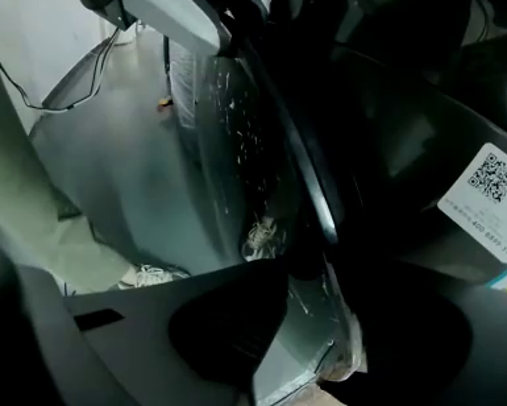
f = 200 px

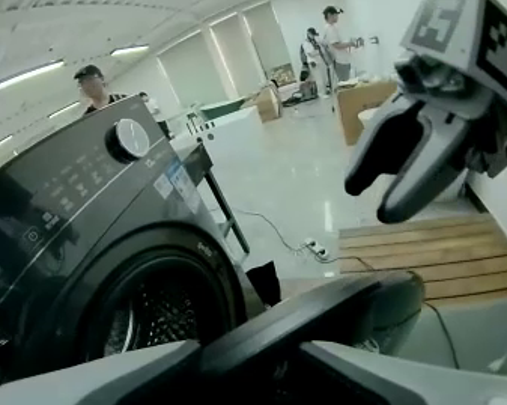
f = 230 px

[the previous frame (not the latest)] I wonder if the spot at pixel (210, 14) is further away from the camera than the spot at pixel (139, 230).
Nope
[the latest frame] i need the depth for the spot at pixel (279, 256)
~1.530 m
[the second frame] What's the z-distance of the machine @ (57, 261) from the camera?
~0.198 m
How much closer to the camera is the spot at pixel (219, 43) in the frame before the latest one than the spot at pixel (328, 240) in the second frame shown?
1.416 m
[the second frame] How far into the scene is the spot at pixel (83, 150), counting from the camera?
~0.258 m
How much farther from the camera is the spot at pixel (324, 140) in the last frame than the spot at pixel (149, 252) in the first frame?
2.422 m
